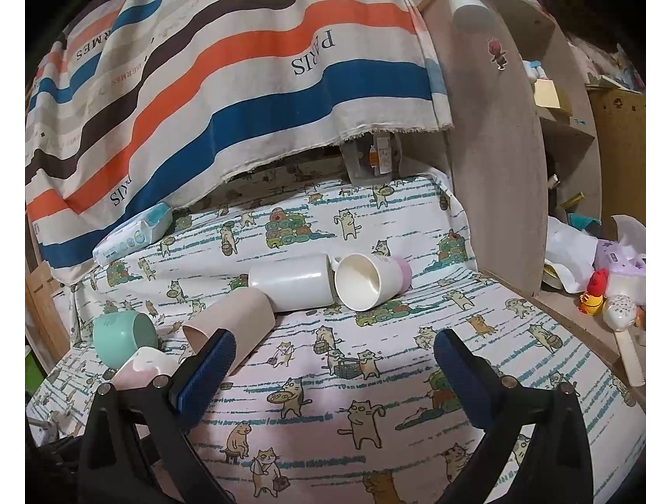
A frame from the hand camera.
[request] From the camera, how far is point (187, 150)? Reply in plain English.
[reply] Depth: 338 millimeters.
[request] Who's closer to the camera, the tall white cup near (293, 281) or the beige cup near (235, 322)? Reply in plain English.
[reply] I'd say the beige cup.
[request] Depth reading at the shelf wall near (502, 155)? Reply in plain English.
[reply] The shelf wall near (502, 155) sits about 241 millimeters away.
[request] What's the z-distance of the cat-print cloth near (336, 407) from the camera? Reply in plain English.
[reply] The depth is 178 millimeters.
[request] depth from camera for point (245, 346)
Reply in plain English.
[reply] 253 millimeters from the camera.
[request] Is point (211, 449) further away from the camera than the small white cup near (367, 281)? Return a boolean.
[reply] false
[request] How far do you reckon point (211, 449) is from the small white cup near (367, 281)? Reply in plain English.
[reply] I'd say 304 millimeters.
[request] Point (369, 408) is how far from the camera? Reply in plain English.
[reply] About 174 millimeters.
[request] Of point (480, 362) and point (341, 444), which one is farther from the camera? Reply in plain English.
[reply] Point (341, 444) sits farther back.
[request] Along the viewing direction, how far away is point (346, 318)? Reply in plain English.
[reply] Approximately 311 millimeters.
